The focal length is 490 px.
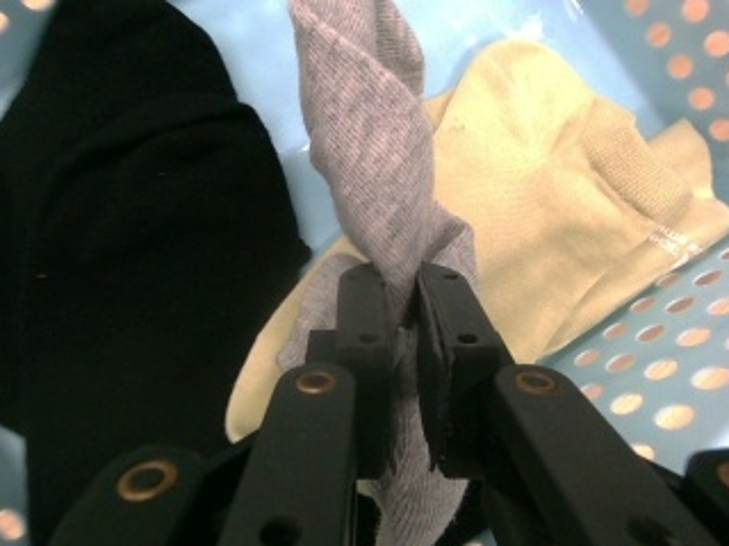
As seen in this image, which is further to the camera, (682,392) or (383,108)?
(682,392)

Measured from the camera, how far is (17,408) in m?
0.14

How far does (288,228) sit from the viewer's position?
162 mm

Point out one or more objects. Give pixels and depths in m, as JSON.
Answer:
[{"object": "grey sock", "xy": [370, 149], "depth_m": 0.095}]

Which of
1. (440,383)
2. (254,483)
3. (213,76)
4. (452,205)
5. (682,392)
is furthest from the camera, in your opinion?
(452,205)

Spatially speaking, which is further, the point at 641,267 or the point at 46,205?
the point at 641,267

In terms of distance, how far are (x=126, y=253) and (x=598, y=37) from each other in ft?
0.67

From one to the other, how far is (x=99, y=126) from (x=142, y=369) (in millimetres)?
75

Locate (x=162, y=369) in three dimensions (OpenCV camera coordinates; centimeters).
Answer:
(-6.1, 2.9, 14.6)

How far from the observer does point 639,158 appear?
0.17m

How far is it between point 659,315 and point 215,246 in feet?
0.48

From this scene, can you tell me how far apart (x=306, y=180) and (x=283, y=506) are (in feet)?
0.45

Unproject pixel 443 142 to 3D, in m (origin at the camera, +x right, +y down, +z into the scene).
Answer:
(0.029, -0.048, 0.182)

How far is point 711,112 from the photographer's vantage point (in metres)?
0.19

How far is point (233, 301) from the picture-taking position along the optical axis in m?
0.15

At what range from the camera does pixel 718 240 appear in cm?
17.8

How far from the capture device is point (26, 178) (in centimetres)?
14.3

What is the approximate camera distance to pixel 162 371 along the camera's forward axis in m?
0.15
